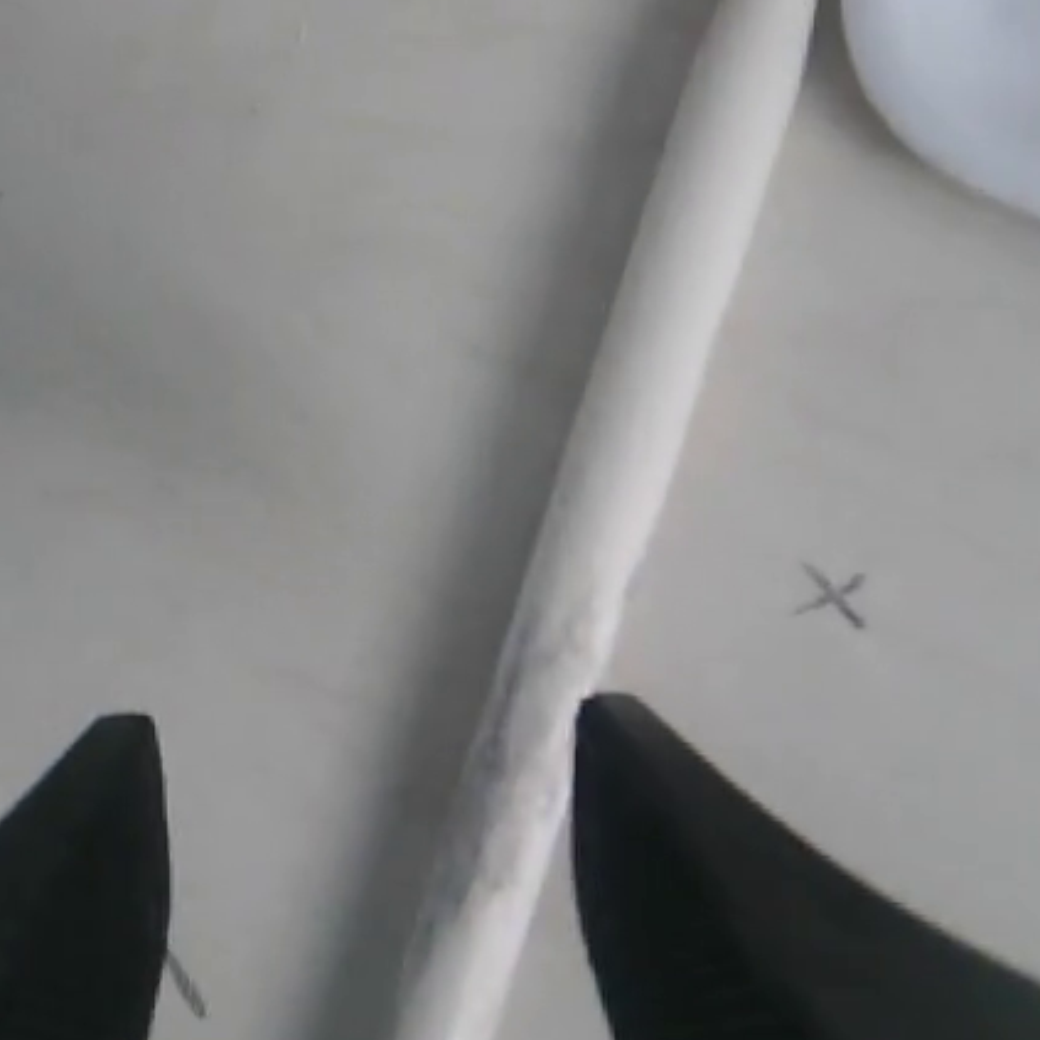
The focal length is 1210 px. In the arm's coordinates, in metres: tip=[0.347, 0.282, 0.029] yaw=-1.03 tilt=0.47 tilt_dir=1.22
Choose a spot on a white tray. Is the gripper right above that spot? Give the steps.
White tray: at (992, 25)
Going straight down, the gripper lands at: (461, 700)
Gap right in the image: about 0.065 m
Gap up in the image: about 0.091 m
Image right, in the arm's axes = (cos(yaw), sin(yaw)) = (cos(-1.03), sin(-1.03)) = (0.515, -0.857)
Image up, in the arm's axes = (-sin(yaw), cos(yaw)) = (0.857, 0.515)
Move = gap right * image right + gap up * image up = 0.065 * (0.515, -0.857) + 0.091 * (0.857, 0.515) = (0.111, -0.009) m
Goal = tip + move = (0.347, 0.282) + (0.111, -0.009) = (0.458, 0.273) m
Distance to move = sqrt(0.111^2 + (-0.009)^2) = 0.111 m
Lined up (within 0.02 m)? 0.111 >= 0.02, so no
